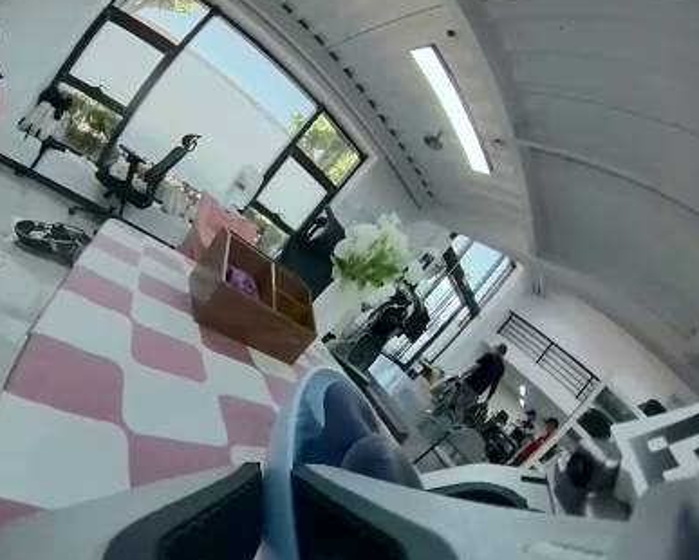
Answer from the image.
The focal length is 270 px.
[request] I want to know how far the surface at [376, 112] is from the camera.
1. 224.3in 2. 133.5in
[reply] 2
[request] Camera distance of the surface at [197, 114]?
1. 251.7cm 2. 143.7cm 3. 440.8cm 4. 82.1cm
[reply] 1
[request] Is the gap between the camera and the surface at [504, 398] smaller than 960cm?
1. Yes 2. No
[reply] 1
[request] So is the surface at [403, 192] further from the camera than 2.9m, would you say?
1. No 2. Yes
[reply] 2
